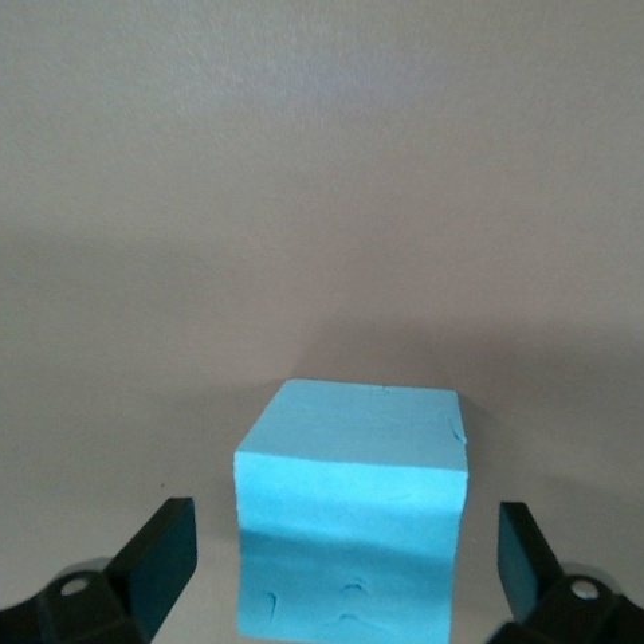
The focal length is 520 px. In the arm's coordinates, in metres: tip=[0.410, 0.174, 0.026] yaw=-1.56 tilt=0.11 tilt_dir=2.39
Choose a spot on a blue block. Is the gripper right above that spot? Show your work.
Blue block: at (350, 472)
Where the gripper would land: (351, 513)
Error right in the picture ≈ 0.004 m
Error up in the picture ≈ 0.028 m
Picture right, in the arm's axes = (cos(yaw), sin(yaw)) = (cos(-1.56), sin(-1.56)) = (0.011, -1.000)
Picture up, in the arm's axes = (-sin(yaw), cos(yaw)) = (1.000, 0.011)
Move = error right × picture right + error up × picture up = 0.004 × (0.011, -1.000) + 0.028 × (1.000, 0.011) = (0.028, -0.004) m
New position = tip + move = (0.410, 0.174) + (0.028, -0.004) = (0.438, 0.170) m
Distance to move = √(0.028² + (-0.004)²) = 0.028 m
Lined up (within 0.02 m)? 0.028 ≥ 0.02, so no
